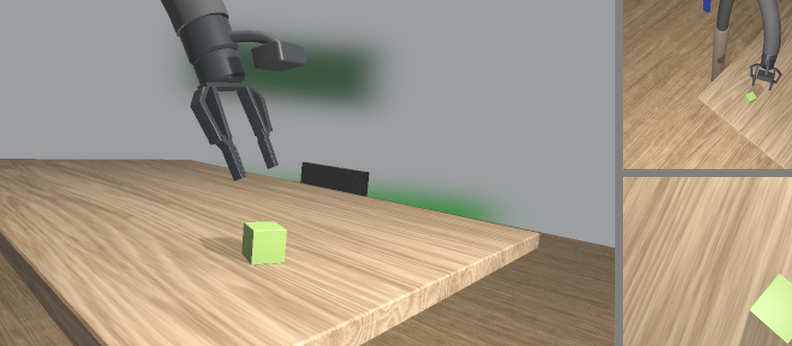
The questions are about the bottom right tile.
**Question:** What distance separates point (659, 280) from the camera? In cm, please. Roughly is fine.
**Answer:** 24

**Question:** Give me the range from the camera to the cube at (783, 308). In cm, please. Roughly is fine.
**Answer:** 17

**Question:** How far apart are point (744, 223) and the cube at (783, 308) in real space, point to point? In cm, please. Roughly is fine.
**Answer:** 11

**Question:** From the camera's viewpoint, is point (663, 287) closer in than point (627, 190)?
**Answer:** yep

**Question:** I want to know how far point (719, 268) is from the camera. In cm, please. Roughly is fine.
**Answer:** 23

